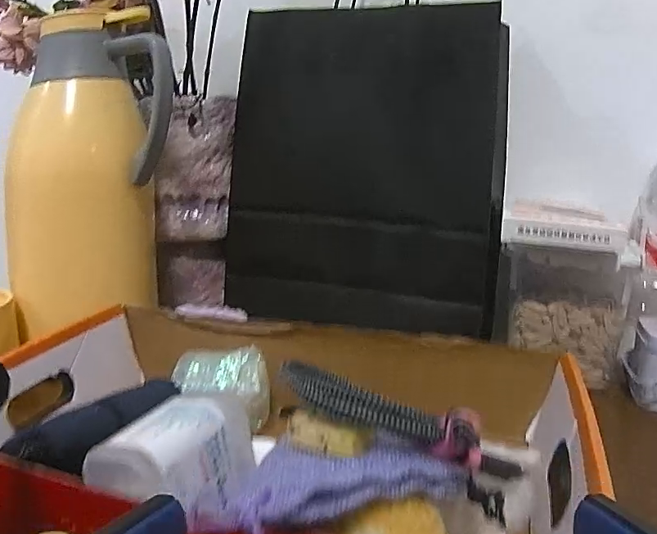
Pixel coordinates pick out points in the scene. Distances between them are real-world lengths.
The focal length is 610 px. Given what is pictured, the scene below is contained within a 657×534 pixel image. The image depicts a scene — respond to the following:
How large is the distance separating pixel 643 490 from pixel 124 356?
0.38 meters

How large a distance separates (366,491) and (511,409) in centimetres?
22.5

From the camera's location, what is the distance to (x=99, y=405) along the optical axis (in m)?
0.29

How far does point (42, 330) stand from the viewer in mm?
475

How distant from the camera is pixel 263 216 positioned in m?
0.58

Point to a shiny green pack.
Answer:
(224, 377)

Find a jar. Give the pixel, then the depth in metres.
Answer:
(564,311), 0.482 metres

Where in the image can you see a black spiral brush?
(351,405)

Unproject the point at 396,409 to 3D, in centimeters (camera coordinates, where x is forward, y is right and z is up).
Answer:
(22.9, 2.6, -5.5)

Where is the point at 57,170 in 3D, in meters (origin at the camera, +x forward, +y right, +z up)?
(0.460, -0.220, 0.083)

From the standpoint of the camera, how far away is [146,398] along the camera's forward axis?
12.57 inches

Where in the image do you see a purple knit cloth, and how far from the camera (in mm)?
(343, 483), 183 mm

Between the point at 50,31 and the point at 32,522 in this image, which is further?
the point at 50,31

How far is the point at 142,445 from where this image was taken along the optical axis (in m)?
0.24

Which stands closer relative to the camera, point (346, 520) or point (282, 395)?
point (346, 520)

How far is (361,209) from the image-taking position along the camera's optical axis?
0.55 meters

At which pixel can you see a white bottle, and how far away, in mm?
[179, 450], 247 mm

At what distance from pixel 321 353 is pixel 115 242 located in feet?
0.67

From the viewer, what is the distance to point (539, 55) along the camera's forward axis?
567 mm

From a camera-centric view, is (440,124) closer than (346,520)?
No

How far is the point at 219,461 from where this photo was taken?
27.0 cm

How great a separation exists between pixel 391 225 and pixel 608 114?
0.25 meters
